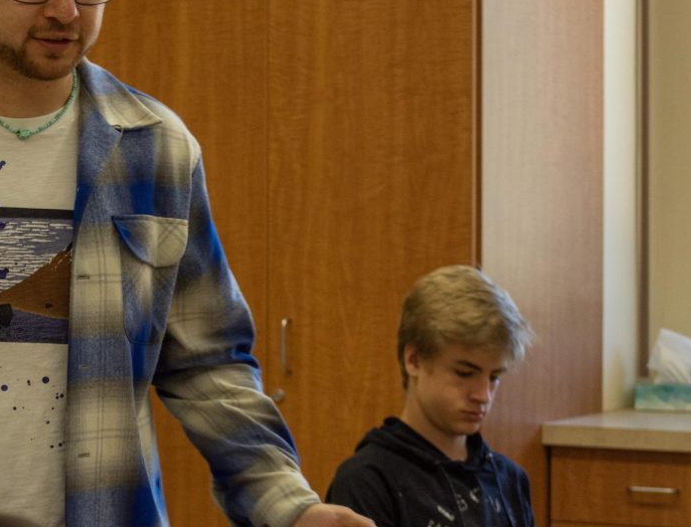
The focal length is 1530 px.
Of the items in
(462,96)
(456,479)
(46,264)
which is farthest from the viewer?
(462,96)

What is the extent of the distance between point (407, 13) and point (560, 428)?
1043 millimetres

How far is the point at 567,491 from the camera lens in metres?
3.67

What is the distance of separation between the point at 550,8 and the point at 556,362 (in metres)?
0.87

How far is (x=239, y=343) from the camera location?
1.71 metres

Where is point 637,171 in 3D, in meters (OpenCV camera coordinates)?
(0.81, -0.26, 4.27)

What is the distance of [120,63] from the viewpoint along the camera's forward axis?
3686 millimetres

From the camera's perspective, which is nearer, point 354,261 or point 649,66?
point 354,261

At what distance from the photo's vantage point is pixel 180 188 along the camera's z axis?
1.67 meters

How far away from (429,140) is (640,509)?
100cm

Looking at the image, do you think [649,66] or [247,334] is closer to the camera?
[247,334]

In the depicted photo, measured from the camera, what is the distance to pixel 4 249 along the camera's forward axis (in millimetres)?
1544

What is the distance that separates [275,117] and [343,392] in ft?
2.16

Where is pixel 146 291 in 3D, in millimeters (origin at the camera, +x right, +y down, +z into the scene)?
(-210, 30, 1615)

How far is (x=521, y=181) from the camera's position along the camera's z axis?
3.65m

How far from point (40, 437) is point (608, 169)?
8.91 ft

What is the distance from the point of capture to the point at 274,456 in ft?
5.44

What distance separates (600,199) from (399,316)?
2.44ft

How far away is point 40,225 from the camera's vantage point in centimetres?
156

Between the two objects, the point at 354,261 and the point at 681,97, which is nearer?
the point at 354,261

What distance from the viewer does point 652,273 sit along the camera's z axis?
169 inches

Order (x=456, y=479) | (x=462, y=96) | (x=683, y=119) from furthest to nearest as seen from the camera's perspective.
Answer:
(x=683, y=119) > (x=462, y=96) > (x=456, y=479)

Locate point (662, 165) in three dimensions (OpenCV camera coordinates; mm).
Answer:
(890, -275, 4300)
